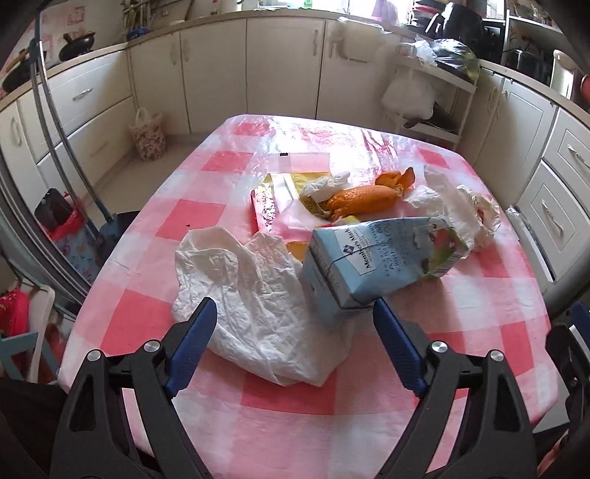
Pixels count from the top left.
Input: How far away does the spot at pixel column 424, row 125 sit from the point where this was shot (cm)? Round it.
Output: 74cm
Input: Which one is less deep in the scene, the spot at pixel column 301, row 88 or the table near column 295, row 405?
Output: The table near column 295, row 405
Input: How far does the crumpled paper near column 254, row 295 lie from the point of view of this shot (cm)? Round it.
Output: 13cm
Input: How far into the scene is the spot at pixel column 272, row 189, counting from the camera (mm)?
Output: 231mm
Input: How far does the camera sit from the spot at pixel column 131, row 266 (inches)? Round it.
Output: 6in
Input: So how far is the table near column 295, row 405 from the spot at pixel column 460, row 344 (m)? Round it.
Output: 0.13m
